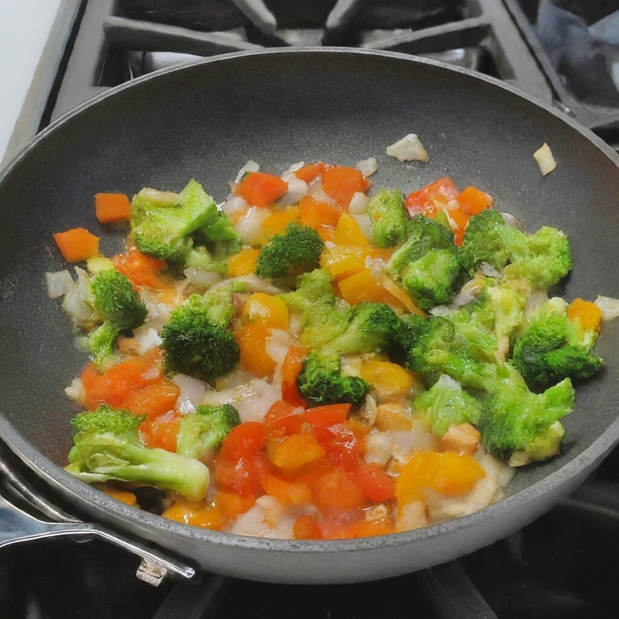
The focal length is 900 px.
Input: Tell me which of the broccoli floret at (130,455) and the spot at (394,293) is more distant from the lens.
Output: the spot at (394,293)
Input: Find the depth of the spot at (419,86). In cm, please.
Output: 47.6 cm
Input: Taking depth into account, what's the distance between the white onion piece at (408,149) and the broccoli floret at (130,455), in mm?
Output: 231 mm
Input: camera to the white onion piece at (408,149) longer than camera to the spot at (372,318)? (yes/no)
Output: yes
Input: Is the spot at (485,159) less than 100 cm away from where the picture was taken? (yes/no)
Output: yes
